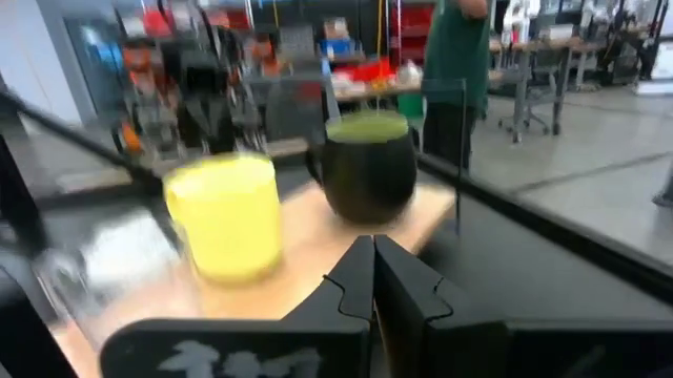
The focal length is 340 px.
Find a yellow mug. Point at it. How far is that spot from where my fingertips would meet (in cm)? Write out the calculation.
Where the fingertips would meet: at (370, 247), depth ≈ 10.9 cm
Yellow mug: at (221, 192), depth ≈ 26.0 cm
Forward = object depth − fingertip depth = 26.0 − 10.9 = 15.1 cm
Right of the fingertips ≈ -9.9 cm
Down from the fingertips ≈ -1.6 cm
Straight-line distance = √(forward² + right² + down²) = √(15.1² + (-9.9)² + (-1.6)²) = 18.1 cm
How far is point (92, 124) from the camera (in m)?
4.133
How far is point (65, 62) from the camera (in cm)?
387.9
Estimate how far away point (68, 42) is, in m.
3.839
